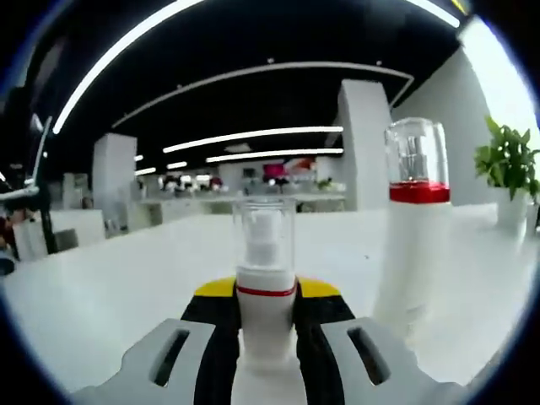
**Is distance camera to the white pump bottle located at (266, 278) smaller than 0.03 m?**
Nope.

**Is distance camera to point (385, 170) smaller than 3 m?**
Yep.

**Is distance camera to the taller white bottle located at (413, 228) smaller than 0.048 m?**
Nope.

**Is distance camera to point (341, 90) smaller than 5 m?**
Yep.

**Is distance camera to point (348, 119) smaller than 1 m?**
Nope.

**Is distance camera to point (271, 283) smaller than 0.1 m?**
Yep.

